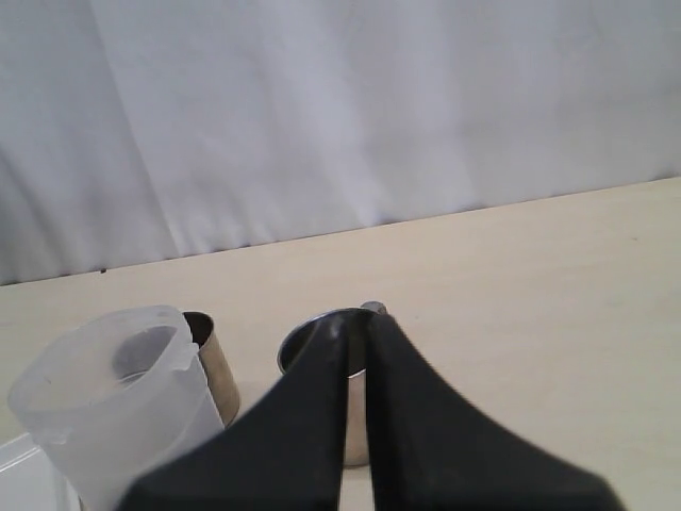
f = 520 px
### So how far away from us is pixel (400, 201) in this picture?
1: 348 millimeters
2: 729 millimeters
3: 240 millimeters
4: 504 millimeters
2

### What distance is there between pixel (488, 91) and pixel (661, 195)?
1: 168 millimeters
2: 246 millimeters
2

### depth of pixel (564, 61)
1: 174 millimeters
2: 621 millimeters
3: 329 millimeters
2

### Distance of pixel (314, 141) from the lens?
1: 1371 millimeters
2: 977 millimeters
3: 497 millimeters
4: 697 millimeters
4

